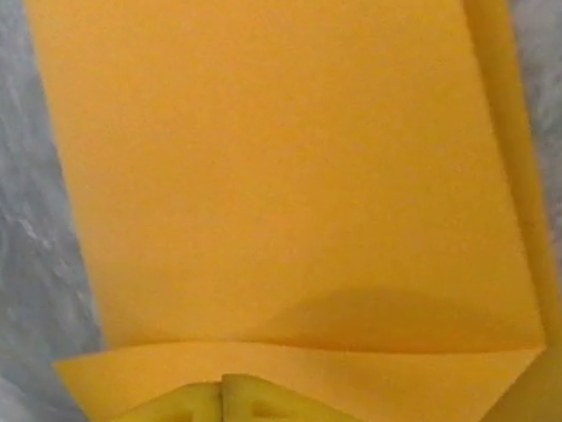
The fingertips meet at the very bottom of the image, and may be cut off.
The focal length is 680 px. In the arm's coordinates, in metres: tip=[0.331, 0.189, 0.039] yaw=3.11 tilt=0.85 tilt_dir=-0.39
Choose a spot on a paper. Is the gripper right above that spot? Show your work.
Paper: pixel (248, 54)
Spot straight below the gripper: (296, 374)
Error right in the picture ≈ -0.006 m
Error up in the picture ≈ 0.049 m
Picture right, in the arm's axes = (cos(yaw), sin(yaw)) = (cos(3.11), sin(3.11)) = (-1.000, 0.032)
Picture up, in the arm's axes = (-sin(yaw), cos(yaw)) = (-0.032, -1.000)
Move = error right × picture right + error up × picture up = -0.006 × (-1.000, 0.032) + 0.049 × (-0.032, -1.000) = (0.004, -0.049) m
New position = tip + move = (0.331, 0.189) + (0.004, -0.049) = (0.335, 0.140) m
Distance to move = √(0.004² + (-0.049)²) = 0.049 m
Lined up (within 0.02 m)? 0.049 ≥ 0.02, so no
